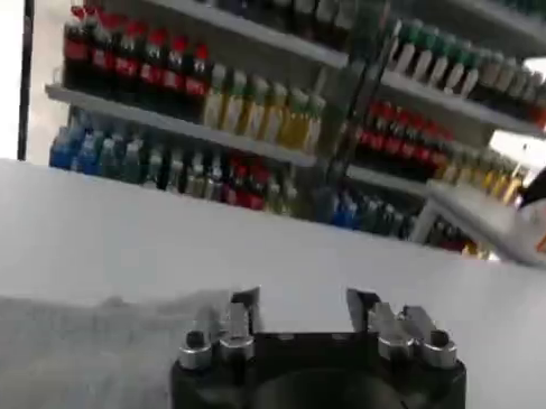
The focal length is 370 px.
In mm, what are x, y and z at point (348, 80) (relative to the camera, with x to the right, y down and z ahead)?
(250, -413, 1225)

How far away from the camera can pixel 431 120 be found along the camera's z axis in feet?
5.22

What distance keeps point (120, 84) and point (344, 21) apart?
76.4 centimetres

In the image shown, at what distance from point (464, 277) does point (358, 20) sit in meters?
0.99

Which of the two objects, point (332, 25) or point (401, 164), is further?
point (401, 164)

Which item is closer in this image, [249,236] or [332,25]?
[249,236]

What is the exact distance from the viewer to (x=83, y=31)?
1109mm

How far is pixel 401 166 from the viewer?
1.47 m

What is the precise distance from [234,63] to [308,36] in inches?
14.54

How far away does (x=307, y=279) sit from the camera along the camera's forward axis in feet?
1.46

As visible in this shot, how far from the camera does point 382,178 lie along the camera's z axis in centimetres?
141.4

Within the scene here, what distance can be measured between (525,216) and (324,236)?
0.81 meters

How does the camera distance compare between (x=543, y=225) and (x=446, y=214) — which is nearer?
(x=543, y=225)

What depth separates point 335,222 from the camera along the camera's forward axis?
1483mm

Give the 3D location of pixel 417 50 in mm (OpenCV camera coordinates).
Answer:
(525, -557, 1326)

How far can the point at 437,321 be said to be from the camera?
0.45m

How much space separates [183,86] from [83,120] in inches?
18.22

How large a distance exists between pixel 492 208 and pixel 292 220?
936mm

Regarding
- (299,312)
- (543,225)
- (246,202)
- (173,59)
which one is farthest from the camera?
(246,202)

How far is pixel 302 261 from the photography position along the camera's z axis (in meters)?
0.48

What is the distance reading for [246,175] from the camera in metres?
1.35

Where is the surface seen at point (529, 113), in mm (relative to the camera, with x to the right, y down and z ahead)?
(1079, -381, 1515)

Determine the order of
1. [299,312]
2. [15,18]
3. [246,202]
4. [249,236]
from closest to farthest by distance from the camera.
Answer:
[299,312] → [249,236] → [246,202] → [15,18]
